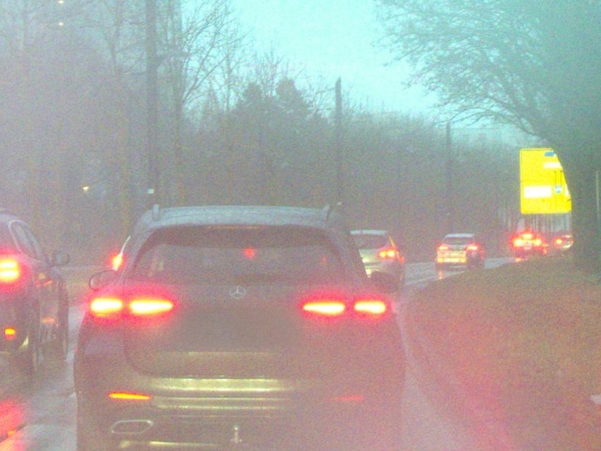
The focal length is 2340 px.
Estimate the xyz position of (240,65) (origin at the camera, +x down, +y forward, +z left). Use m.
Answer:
(-0.83, 12.27, 0.31)

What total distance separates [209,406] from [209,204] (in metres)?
1.06

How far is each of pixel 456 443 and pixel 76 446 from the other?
2.00 m

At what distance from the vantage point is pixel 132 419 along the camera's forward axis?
1223 centimetres

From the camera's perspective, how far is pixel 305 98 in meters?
12.3

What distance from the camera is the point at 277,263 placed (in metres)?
12.3

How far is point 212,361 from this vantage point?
12296 mm

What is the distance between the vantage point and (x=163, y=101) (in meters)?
12.2

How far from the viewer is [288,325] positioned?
40.4 ft

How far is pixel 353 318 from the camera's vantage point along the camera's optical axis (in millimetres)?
12345

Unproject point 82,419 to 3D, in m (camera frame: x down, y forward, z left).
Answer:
(1.01, 12.23, 1.14)

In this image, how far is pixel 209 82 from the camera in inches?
482

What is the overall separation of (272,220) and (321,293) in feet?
1.56

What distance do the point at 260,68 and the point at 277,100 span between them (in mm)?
190

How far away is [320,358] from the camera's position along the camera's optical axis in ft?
40.3

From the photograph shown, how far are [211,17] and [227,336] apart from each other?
167 cm

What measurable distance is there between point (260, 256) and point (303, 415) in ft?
2.83

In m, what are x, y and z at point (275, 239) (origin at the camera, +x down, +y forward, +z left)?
(0.07, 12.30, 0.13)
